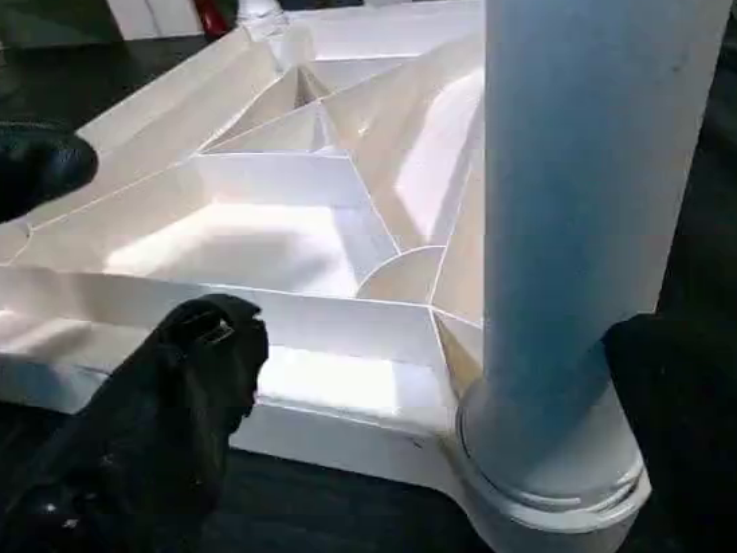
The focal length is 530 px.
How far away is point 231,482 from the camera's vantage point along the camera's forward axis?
19.3 cm

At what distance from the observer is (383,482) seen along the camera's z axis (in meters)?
0.18

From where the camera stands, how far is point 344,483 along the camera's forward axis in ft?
0.61

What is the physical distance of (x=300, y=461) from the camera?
7.70 inches

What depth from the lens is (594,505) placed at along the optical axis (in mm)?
137

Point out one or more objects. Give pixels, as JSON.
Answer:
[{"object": "corner socket", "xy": [543, 541]}]
